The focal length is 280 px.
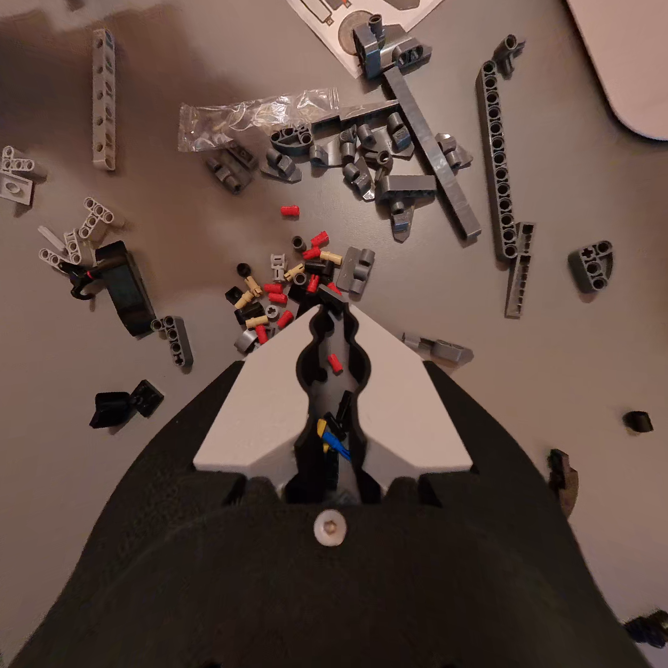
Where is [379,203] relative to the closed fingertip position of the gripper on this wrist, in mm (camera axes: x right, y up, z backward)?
(25, 59, -5)

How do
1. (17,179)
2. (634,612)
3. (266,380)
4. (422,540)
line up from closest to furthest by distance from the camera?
(422,540)
(266,380)
(634,612)
(17,179)

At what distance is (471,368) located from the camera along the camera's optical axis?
0.493ft

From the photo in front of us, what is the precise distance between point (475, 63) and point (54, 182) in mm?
265

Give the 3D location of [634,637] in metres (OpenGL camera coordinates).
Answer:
(0.145, -0.146, -0.135)

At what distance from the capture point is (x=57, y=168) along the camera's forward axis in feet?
0.598

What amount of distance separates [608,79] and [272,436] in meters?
0.230

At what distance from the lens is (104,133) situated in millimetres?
171

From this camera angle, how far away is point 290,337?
105 mm

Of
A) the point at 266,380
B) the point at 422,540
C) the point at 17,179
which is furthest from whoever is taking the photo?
the point at 17,179

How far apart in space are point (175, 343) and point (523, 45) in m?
0.249

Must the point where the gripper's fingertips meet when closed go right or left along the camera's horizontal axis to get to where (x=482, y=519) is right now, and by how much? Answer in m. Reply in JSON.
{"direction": "right", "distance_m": 0.028}

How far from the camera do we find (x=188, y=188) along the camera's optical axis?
17.2 cm

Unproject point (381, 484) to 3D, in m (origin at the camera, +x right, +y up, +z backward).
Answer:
(0.013, -0.040, -0.075)

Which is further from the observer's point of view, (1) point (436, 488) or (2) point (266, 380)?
(2) point (266, 380)

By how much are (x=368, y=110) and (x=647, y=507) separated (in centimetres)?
24.8

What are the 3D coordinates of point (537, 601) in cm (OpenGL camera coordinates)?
(3.0, -4.0, -4.2)

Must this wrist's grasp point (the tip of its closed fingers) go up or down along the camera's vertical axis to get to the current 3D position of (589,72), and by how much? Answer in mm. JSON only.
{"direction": "up", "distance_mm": 122}

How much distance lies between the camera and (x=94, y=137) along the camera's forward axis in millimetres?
171

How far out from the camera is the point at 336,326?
0.521 feet

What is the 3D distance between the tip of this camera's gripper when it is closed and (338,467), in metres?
0.088

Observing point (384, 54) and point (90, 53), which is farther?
point (90, 53)

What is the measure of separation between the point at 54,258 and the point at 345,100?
0.201 metres

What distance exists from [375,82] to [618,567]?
0.285 meters

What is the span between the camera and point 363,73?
6.31 inches

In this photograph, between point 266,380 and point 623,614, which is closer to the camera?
point 266,380

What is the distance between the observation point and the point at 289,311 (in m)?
0.159
